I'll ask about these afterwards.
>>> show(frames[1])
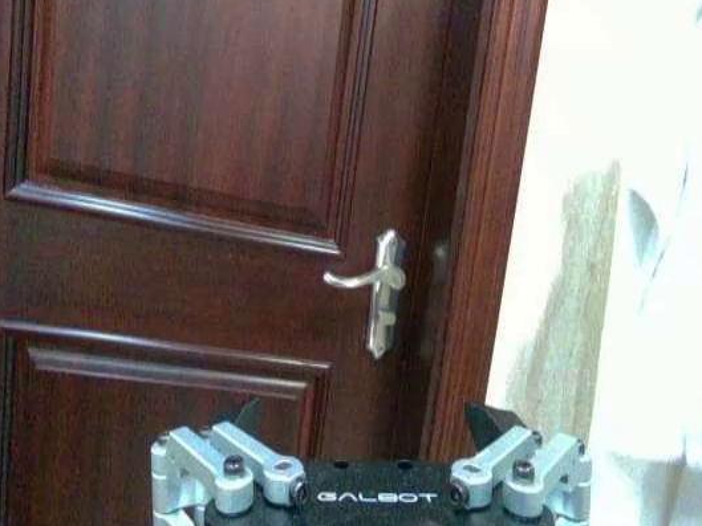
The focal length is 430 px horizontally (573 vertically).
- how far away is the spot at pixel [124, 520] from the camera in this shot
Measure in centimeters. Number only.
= 59.5
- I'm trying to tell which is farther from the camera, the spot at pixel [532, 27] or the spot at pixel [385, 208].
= spot at pixel [385, 208]
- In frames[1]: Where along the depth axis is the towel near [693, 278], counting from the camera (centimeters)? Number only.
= 64.7
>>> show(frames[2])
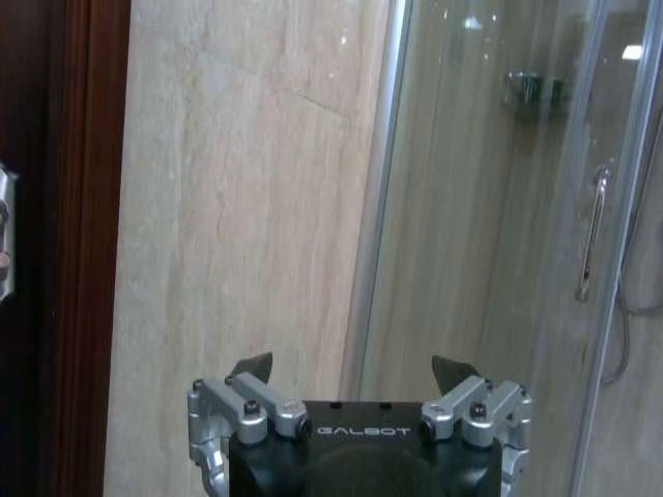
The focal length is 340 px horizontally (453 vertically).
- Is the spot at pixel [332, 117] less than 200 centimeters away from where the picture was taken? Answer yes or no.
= yes
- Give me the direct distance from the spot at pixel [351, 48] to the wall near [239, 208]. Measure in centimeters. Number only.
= 35.3
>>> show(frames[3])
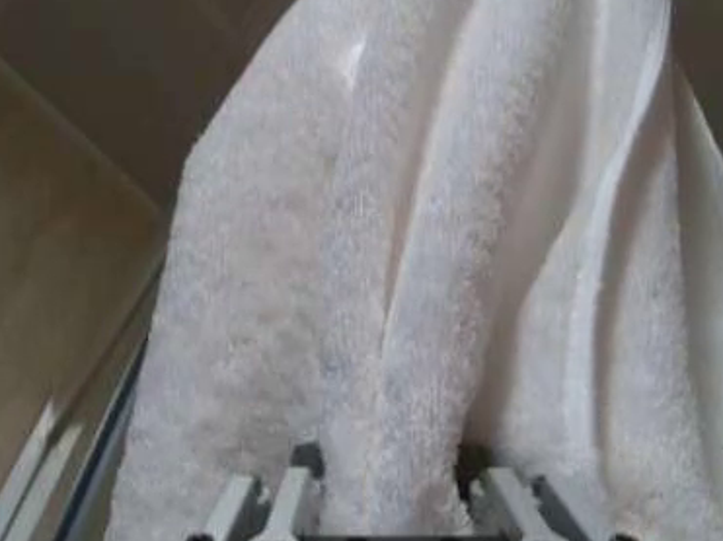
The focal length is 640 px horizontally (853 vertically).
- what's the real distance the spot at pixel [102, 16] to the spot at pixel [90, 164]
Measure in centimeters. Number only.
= 19.0
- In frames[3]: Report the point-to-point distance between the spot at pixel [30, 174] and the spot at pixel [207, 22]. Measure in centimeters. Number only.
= 31.9
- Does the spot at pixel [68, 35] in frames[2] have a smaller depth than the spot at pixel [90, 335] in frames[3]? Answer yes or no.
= yes
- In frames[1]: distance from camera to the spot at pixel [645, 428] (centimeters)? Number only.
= 65.3
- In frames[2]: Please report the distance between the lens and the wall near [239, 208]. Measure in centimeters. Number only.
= 58.3
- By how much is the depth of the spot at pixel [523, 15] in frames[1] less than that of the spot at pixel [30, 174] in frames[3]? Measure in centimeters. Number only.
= 40.0
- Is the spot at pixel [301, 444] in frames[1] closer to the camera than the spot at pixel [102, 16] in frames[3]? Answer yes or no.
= yes
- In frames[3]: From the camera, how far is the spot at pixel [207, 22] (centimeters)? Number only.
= 89.0
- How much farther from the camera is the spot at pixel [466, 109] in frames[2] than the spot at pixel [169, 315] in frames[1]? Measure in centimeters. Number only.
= 9.8
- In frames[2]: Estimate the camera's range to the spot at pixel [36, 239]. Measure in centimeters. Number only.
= 47.1
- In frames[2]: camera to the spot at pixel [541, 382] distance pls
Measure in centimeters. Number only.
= 55.9
